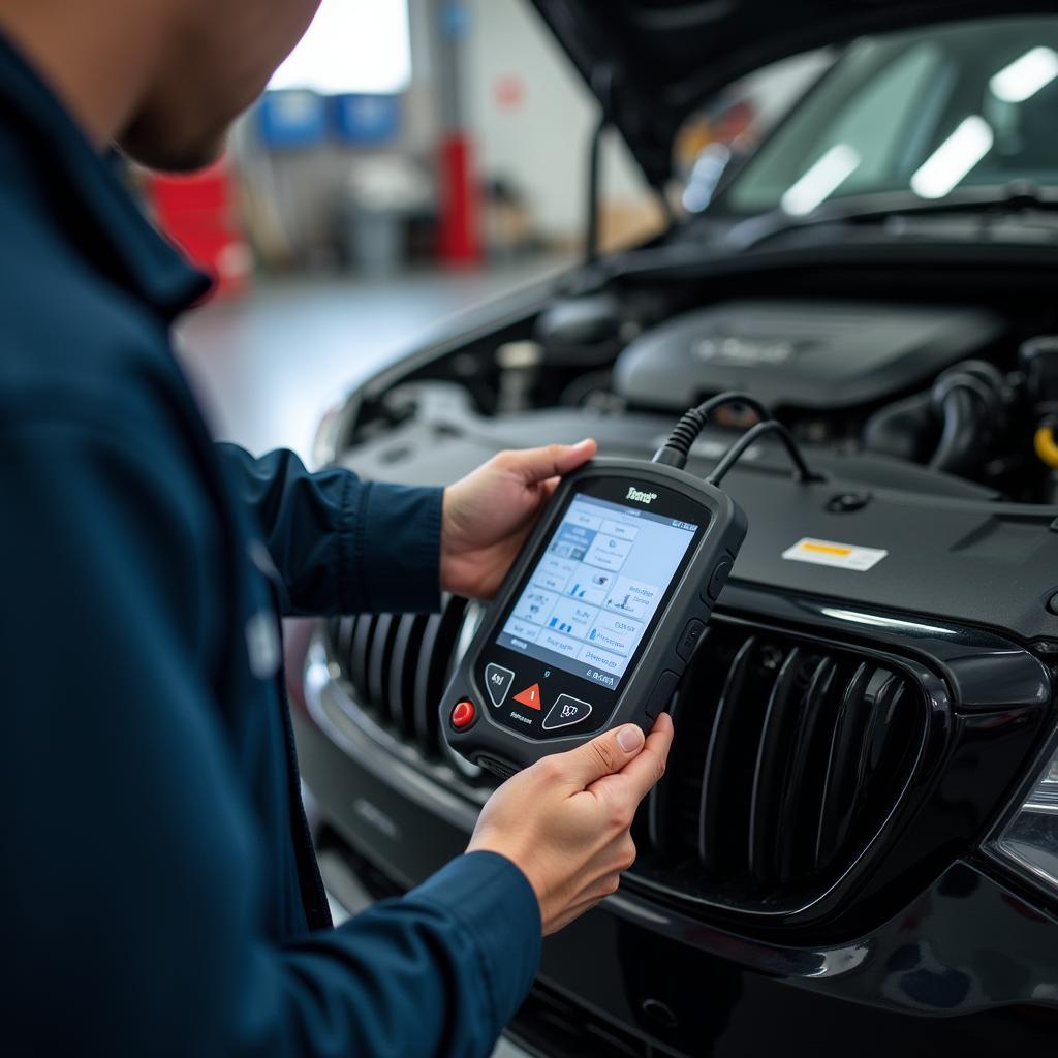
The estimated distance from the jacket sleeve seen at [342, 535] to pixel [185, 712] is 0.49 m.
Checking pixel [759, 847] against pixel [185, 712], the one with less depth is pixel [185, 712].
The depth of the jacket sleeve seen at [342, 535] is 1.33 m.
